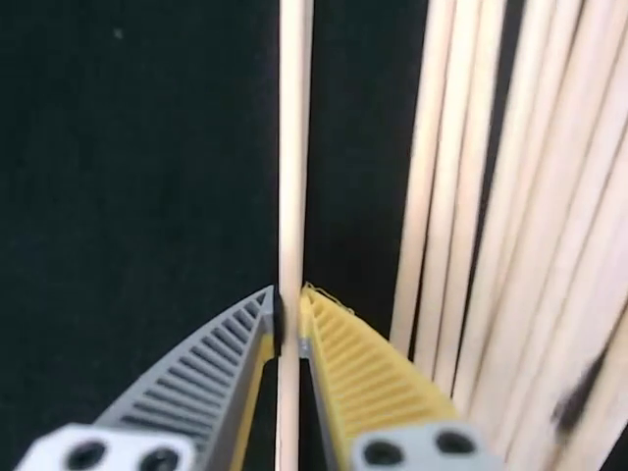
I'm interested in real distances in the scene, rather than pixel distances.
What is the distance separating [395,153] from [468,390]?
7.9 centimetres

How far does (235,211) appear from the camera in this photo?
0.410 feet

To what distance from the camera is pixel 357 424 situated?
83mm

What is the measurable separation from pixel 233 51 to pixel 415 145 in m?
0.053

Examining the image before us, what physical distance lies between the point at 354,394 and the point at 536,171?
7.6 cm

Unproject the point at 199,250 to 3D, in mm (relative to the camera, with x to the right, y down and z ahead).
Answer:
(-30, 6, 128)

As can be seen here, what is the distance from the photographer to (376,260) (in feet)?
0.439

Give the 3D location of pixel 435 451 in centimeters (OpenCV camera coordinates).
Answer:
(2.1, 3.6, 7.2)

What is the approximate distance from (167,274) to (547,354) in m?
0.116

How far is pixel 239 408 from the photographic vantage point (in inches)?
3.74

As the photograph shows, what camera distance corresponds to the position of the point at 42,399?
0.472 feet

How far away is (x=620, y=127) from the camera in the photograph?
0.364 feet

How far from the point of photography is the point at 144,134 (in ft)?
0.383

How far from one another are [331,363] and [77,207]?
80 mm

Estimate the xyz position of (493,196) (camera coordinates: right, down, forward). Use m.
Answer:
(0.051, -0.009, 0.121)

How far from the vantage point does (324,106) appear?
117 mm

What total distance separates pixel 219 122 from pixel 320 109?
1.05 inches

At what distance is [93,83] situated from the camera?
11.2cm
